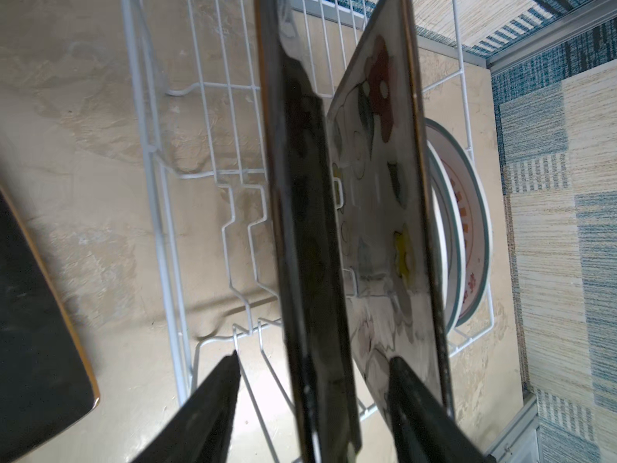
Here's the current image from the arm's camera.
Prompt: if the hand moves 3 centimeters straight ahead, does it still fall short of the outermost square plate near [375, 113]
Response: Yes

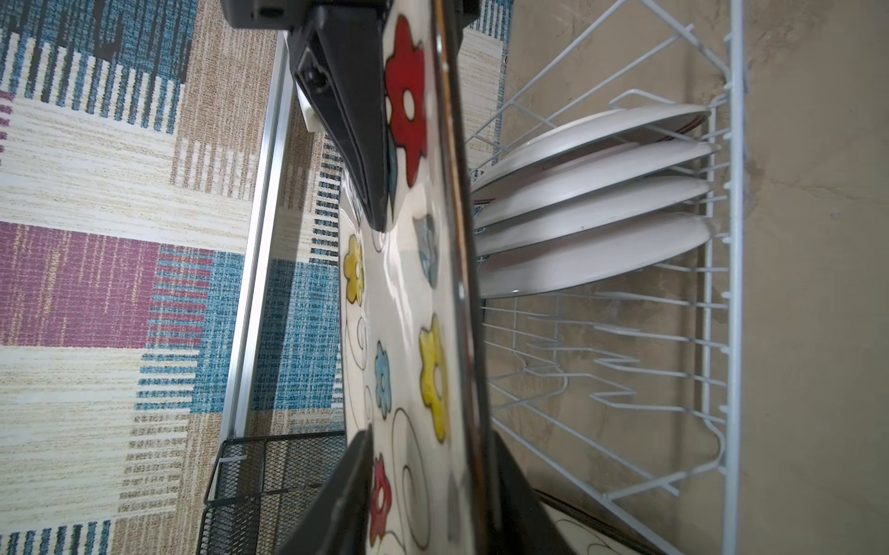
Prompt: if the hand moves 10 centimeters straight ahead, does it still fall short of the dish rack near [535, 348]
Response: Yes

